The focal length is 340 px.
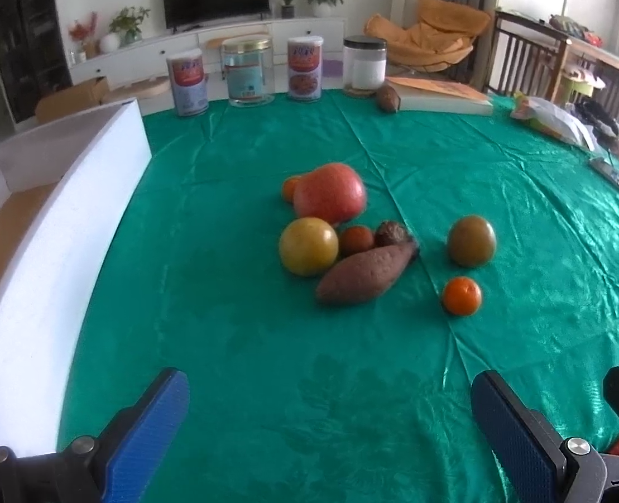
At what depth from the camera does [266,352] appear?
0.248m

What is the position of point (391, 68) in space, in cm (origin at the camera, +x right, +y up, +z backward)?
(54.6, 126.9, -209.9)

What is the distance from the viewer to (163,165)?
1.470ft

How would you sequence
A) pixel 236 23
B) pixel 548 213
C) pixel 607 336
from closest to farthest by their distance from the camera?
pixel 607 336
pixel 548 213
pixel 236 23

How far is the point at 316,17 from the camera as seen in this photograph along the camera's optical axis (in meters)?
2.338

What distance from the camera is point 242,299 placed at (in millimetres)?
283

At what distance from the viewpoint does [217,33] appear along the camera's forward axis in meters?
2.270

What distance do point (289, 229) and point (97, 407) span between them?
214 mm

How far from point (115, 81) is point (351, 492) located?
10.304 ft

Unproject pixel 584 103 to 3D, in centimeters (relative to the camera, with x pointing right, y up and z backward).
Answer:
(83.8, 48.0, -74.1)

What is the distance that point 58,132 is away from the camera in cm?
37.1

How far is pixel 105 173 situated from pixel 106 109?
0.418ft

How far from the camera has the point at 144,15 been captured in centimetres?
212.0

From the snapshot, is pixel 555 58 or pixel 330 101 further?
pixel 555 58

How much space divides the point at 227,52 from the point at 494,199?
492 millimetres

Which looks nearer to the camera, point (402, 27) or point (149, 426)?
point (149, 426)

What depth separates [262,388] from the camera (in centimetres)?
22.7

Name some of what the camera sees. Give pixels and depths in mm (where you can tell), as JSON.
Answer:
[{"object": "big red fruit", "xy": [330, 190], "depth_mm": 304}, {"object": "book", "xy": [438, 94], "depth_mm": 576}, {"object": "sweet potato", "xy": [366, 274], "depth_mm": 258}, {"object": "brownish-green fruit", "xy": [470, 240], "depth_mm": 283}, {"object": "small orange", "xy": [462, 295], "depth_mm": 254}, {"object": "long white box", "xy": [25, 262]}]
